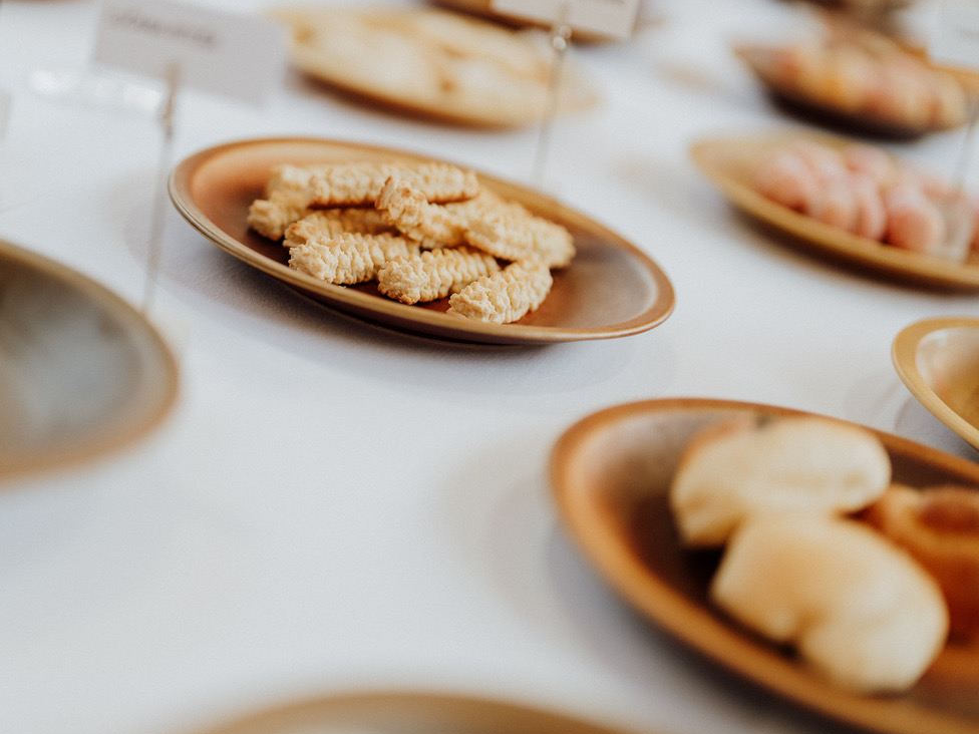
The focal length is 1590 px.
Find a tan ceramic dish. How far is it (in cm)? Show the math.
Position in the image: (566, 312)
Opposite edges: (169, 185), (670, 312)
Size in pixels = sqrt((670 - 169)^2 + (312 - 185)^2) = 517 px
Physical size: about 22.8 cm
Depth = focal length * physical size / size in pixels = 1590 * 22.8 / 517 = 70.1 cm
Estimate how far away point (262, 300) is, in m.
0.665
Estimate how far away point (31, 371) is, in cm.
53.8
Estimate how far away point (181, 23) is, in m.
0.613
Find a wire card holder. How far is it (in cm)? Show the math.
Position in the image: (182, 66)
Opposite edges: (148, 313), (190, 5)
Size in pixels = sqrt((190 - 148)^2 + (313 - 5)^2) = 311 px
Physical size: about 12.0 cm
Depth = focal length * physical size / size in pixels = 1590 * 12.0 / 311 = 61.4 cm
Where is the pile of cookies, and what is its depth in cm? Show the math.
Position in the image: (413, 234)
Opposite edges: (257, 201), (565, 265)
Size in pixels = sqrt((565 - 257)^2 + (265 - 201)^2) = 315 px
Physical size: about 13.6 cm
Depth = focal length * physical size / size in pixels = 1590 * 13.6 / 315 = 68.6 cm
